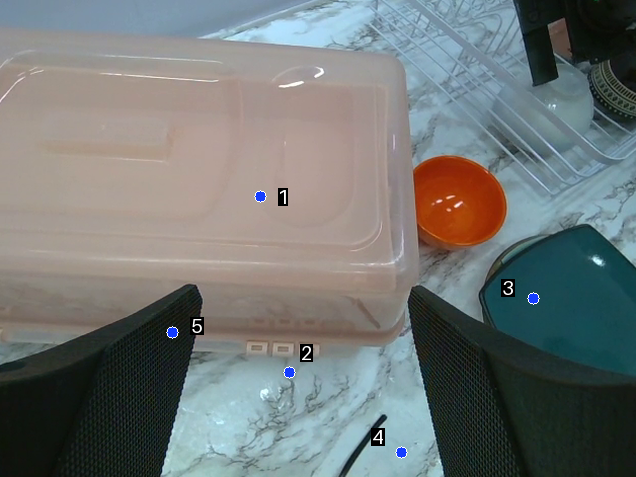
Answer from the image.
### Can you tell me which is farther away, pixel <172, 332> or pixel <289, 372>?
pixel <289, 372>

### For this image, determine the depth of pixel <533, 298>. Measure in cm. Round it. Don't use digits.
forty centimetres

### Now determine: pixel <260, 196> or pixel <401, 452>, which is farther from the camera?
pixel <401, 452>

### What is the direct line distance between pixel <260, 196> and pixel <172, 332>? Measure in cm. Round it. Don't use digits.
thirteen centimetres

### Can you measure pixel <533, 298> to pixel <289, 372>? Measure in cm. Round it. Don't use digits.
twenty-six centimetres

